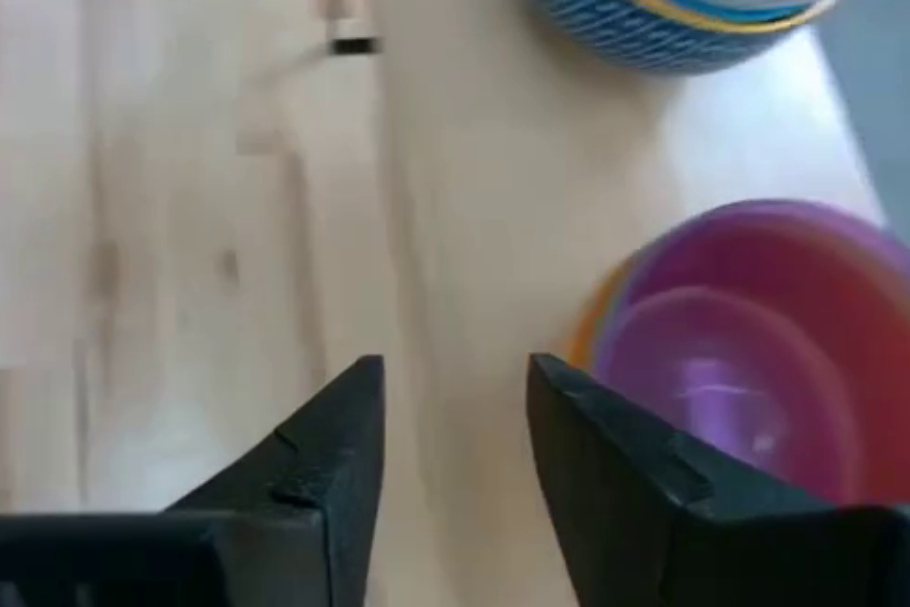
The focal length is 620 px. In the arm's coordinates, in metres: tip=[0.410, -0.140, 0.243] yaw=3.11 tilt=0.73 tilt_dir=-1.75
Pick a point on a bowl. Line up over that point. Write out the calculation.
Bowl: at (646, 34)
Spot straight below the gripper: (371, 478)
Offset right in the picture ≈ 0.070 m
Offset up in the picture ≈ 0.125 m
Picture right, in the arm's axes = (cos(yaw), sin(yaw)) = (cos(3.11), sin(3.11)) = (-1.000, 0.032)
Picture up, in the arm's axes = (-sin(yaw), cos(yaw)) = (-0.032, -1.000)
Move = offset right × picture right + offset up × picture up = 0.070 × (-1.000, 0.032) + 0.125 × (-0.032, -1.000) = (-0.074, -0.123) m
Target = tip + move = (0.410, -0.140) + (-0.074, -0.123) = (0.336, -0.263) m
Length of the move = √((-0.074)² + (-0.123)²) = 0.144 m
Lined up already (within 0.02 m)? 0.144 ≥ 0.02, so no
